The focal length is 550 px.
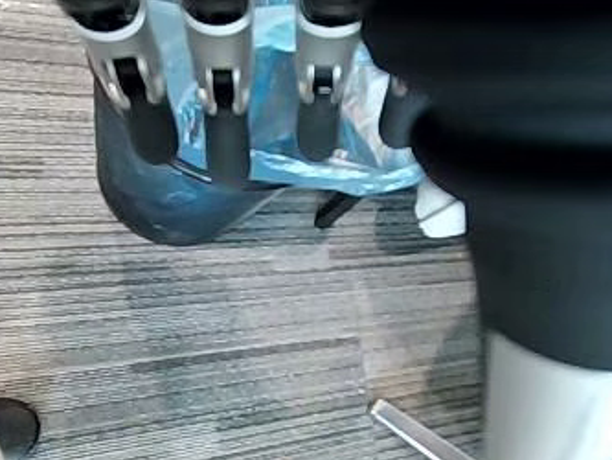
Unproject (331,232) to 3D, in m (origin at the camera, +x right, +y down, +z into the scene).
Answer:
(0.032, 0.004, 0.697)

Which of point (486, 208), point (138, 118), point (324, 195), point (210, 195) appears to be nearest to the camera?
point (486, 208)

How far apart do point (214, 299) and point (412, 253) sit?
0.919 ft

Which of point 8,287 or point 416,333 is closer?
point 8,287

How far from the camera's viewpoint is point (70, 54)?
0.62 meters

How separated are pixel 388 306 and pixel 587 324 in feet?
2.13

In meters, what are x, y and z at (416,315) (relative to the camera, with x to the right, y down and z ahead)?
(0.142, 0.111, 0.715)

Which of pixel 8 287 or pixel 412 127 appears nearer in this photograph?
pixel 412 127

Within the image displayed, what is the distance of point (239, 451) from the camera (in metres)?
0.57

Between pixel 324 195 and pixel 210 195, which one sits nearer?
pixel 210 195

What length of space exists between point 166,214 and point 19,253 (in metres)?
0.16

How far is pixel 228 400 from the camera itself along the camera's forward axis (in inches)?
23.03

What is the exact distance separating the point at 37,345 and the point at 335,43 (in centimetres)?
49.3

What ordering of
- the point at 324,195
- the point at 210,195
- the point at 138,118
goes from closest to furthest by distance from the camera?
1. the point at 138,118
2. the point at 210,195
3. the point at 324,195

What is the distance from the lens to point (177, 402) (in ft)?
1.84

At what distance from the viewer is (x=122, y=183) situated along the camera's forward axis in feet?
1.71

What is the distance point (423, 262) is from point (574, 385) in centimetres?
68.6

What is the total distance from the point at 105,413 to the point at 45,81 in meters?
0.36

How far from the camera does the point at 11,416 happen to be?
0.47 m

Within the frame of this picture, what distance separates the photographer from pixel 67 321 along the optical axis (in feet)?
1.77

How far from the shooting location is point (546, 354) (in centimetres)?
7.0

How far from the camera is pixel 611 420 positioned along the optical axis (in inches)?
2.79

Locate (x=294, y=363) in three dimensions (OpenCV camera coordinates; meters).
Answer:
(-0.013, 0.154, 0.629)
